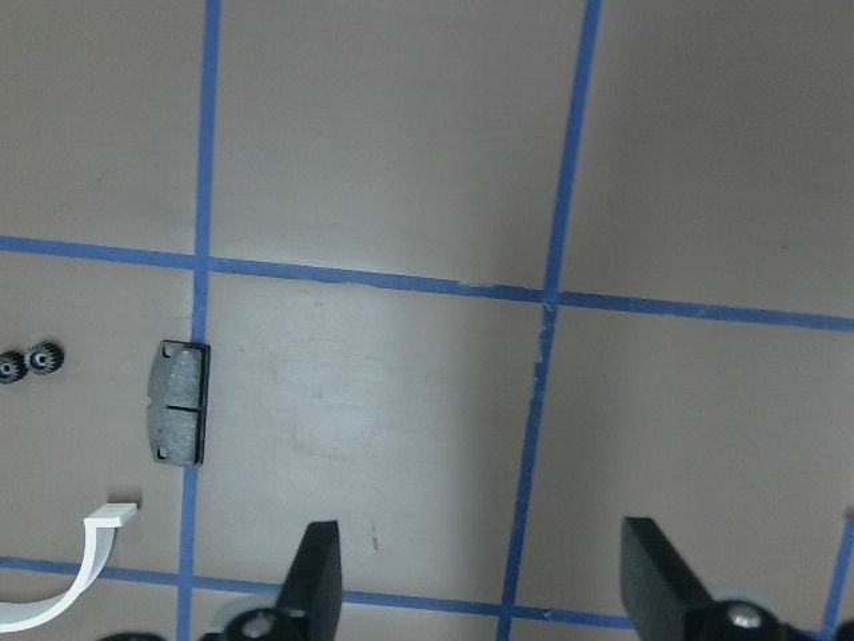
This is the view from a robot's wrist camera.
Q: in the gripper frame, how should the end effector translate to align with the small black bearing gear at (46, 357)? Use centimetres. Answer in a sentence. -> The gripper is lined up with the small black bearing gear at (46, 357) once it moves 28.2 centimetres left and 0.3 centimetres up.
